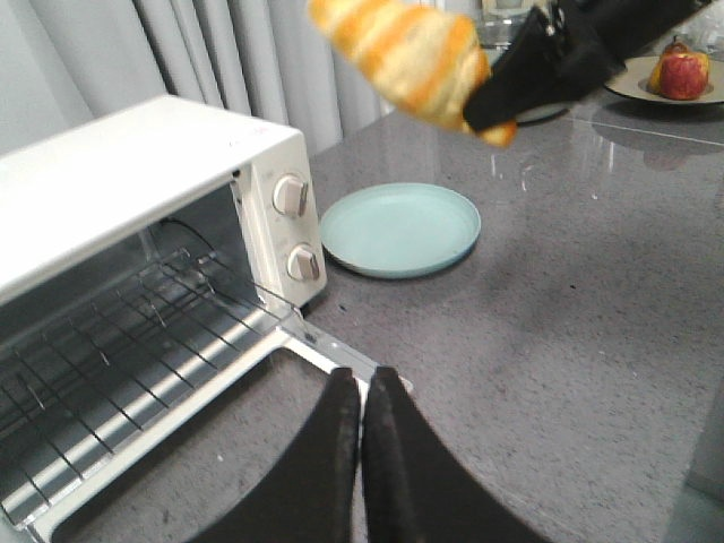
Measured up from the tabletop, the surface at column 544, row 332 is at 0 mm.
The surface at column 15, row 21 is 287 mm above the tabletop.
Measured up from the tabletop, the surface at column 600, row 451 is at 0 mm.
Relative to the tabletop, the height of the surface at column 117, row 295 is 35 mm.
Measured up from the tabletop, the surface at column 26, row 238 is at 204 mm.
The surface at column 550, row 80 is 276 mm above the tabletop.
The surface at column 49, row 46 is 255 mm above the tabletop.
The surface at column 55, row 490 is 42 mm above the tabletop.
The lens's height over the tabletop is 391 mm.
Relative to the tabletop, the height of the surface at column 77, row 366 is 34 mm.
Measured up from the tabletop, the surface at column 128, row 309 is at 32 mm.
